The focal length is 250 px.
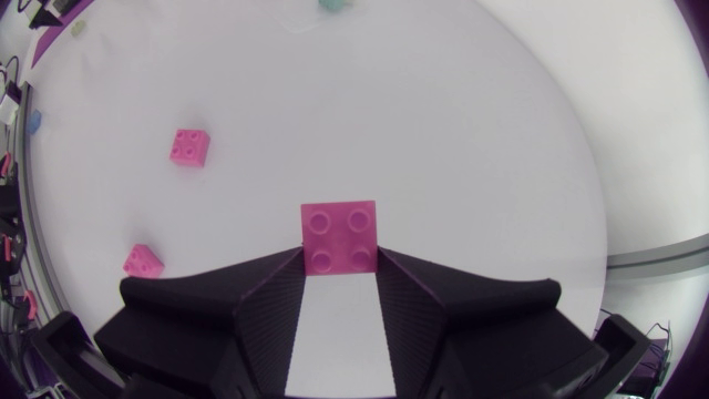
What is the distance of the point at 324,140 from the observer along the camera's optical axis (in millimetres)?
240

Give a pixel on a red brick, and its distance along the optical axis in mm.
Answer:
[337,235], 97 mm

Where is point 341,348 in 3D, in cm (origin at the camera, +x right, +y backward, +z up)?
(-0.2, -19.4, -14.6)

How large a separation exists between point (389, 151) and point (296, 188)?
0.325 ft

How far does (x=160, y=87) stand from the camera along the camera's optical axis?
8.83 inches

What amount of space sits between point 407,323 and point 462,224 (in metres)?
0.211

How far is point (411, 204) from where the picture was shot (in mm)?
239

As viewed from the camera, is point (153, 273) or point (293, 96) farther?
point (293, 96)

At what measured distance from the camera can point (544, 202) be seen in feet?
0.903

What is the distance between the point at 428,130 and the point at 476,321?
0.252m

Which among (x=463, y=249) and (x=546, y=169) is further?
(x=546, y=169)

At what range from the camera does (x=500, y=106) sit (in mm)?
300

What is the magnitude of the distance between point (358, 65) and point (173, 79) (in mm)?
224

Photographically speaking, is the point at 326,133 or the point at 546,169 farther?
the point at 546,169

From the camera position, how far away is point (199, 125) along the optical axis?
0.222m

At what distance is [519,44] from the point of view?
1.228 feet

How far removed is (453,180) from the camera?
254mm

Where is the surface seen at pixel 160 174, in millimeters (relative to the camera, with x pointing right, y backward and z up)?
(-184, -203, 12)
